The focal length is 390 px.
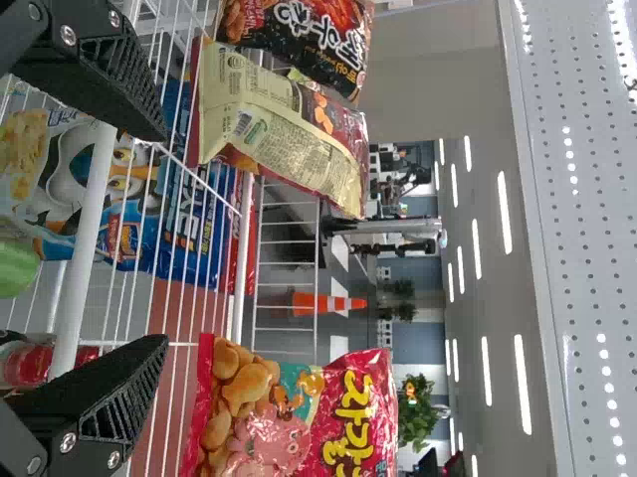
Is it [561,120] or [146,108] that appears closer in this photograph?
[146,108]

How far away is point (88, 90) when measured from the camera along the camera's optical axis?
0.120 m

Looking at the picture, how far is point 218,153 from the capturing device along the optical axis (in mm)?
423

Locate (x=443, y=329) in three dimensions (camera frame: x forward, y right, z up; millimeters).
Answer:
(7163, 2203, -1713)

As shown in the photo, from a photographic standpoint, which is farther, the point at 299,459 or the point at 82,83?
the point at 299,459

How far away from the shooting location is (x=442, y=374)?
7.047m

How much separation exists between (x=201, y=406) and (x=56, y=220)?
0.269 meters

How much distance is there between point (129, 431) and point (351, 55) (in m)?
0.508

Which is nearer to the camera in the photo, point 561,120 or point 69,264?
point 561,120

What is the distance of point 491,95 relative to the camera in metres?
2.031

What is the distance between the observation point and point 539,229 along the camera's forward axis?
42.9cm

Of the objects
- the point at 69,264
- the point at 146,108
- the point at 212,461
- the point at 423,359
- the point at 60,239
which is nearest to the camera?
the point at 146,108

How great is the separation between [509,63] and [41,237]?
0.608 metres

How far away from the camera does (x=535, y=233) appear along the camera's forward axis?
428mm

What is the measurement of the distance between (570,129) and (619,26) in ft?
0.557

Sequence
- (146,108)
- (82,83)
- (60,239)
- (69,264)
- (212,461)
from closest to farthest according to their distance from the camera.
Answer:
(82,83)
(146,108)
(212,461)
(60,239)
(69,264)

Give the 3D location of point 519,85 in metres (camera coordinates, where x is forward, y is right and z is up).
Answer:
(0.484, 0.244, 0.188)

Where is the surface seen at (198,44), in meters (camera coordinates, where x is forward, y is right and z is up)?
(0.419, -0.134, 0.208)

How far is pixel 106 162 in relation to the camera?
270mm

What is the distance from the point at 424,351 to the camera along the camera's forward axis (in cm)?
721.6

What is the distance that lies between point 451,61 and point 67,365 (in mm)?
2033

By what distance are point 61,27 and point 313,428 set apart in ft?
1.207

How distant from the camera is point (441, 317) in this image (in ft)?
23.626
